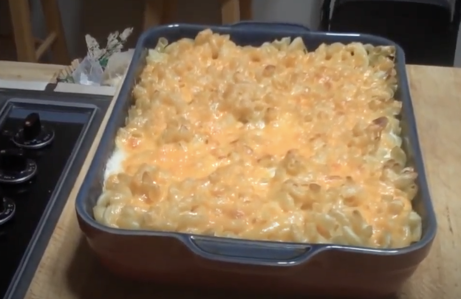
Of the baking dish handle at (x=250, y=251) and the stove control knob at (x=33, y=133), which has the smaller depth? -> The baking dish handle.
Okay, and how long is the baking dish handle at (x=250, y=251)? No need to be exact. -> 4in.
